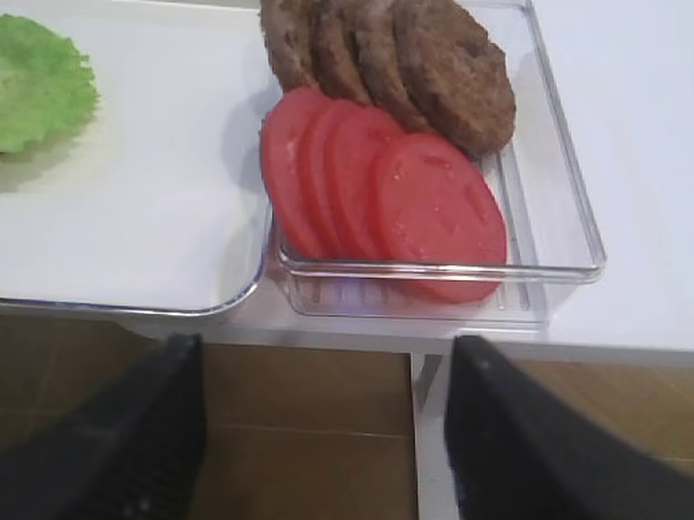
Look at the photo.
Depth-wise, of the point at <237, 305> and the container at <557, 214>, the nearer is the point at <237, 305>.
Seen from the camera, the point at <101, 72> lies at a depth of 38.0cm.
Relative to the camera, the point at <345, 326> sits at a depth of 29.7cm.
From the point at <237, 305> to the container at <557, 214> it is 16.6cm.
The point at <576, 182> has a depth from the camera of 29.6cm.
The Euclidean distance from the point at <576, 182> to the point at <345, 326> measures 12.1cm.
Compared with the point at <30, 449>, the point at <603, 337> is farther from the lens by 22.9cm.
